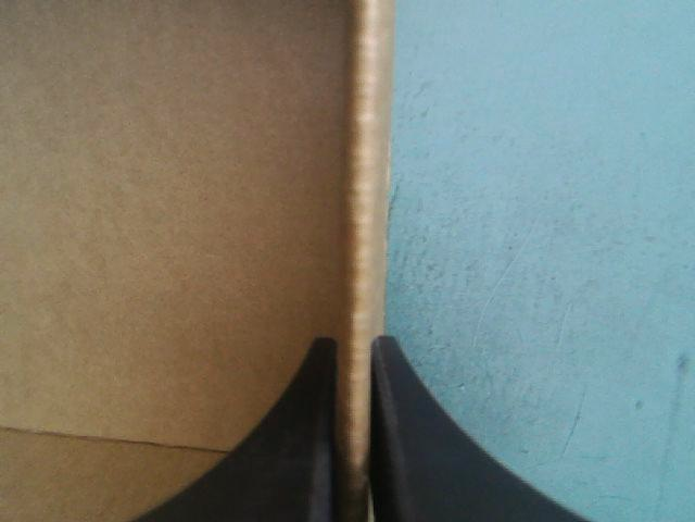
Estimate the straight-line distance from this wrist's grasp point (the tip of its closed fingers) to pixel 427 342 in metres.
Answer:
0.216

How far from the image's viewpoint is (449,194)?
1.143ft

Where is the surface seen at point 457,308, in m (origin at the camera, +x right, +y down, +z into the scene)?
(0.069, 0.045, 0.334)

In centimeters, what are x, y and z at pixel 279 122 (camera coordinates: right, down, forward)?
(-2.0, -3.4, 16.1)

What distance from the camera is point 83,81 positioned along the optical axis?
0.167 meters

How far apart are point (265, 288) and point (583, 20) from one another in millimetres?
318

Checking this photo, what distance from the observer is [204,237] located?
0.555ft

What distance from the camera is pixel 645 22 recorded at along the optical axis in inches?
14.40

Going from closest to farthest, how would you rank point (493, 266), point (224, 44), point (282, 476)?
point (282, 476) → point (224, 44) → point (493, 266)

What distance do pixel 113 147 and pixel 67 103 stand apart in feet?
0.063

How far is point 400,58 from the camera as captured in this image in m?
0.368

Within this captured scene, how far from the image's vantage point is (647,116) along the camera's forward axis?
353 millimetres

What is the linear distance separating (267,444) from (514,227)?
0.292m

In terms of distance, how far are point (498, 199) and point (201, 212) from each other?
230mm

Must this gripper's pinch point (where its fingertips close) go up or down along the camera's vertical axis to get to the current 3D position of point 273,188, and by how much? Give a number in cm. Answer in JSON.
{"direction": "up", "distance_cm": 4.7}

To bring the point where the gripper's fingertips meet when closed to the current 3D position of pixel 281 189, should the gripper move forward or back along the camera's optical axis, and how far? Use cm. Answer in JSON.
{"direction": "forward", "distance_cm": 4.2}

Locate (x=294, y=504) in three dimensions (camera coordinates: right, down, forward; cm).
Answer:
(-0.6, 3.1, 6.2)

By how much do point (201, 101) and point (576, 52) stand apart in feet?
0.964

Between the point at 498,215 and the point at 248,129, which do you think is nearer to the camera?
the point at 248,129

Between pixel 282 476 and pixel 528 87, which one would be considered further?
pixel 528 87

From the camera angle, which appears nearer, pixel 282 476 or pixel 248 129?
pixel 282 476

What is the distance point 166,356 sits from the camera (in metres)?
0.177

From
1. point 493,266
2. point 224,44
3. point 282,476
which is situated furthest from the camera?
point 493,266

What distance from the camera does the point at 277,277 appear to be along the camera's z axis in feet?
0.552

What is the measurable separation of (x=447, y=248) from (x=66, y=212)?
0.229 meters

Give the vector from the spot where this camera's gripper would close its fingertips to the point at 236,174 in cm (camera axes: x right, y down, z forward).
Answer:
(-3.5, -5.1, 4.3)

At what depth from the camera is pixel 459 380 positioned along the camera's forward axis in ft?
1.066
